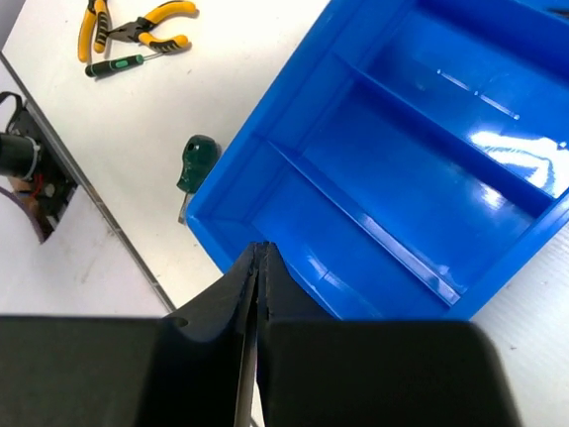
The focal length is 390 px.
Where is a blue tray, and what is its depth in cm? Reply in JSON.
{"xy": [416, 152], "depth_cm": 30.5}
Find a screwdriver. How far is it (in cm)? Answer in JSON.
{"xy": [108, 67], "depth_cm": 51.0}
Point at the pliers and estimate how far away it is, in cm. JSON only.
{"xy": [97, 14], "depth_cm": 53.0}
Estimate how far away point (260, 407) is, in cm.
6.3
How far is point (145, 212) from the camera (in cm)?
46.0
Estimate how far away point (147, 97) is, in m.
0.481
